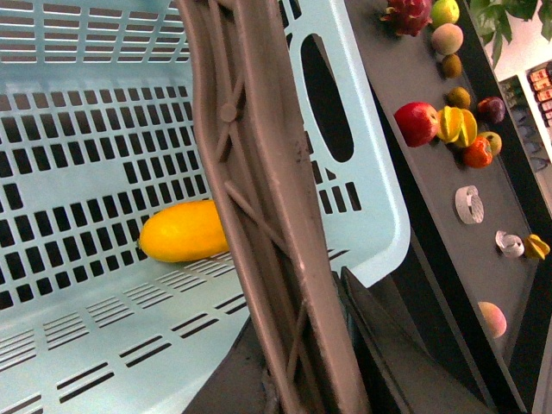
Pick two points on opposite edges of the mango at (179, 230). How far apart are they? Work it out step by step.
True span ~ 5.1 cm
Opposite edges: (172, 206), (188, 261)
Apparent span = sqrt((188 - 172)**2 + (261 - 206)**2) = 57 px
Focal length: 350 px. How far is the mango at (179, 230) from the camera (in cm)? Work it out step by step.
Depth = focal length * true span / apparent span = 350 * 5.1 / 57 = 31.3 cm
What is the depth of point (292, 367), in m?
0.063
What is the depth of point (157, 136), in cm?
35.3
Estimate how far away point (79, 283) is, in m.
0.296
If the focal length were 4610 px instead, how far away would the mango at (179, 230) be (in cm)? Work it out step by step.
Depth = focal length * true span / apparent span = 4610 * 5.1 / 57 = 412.5 cm
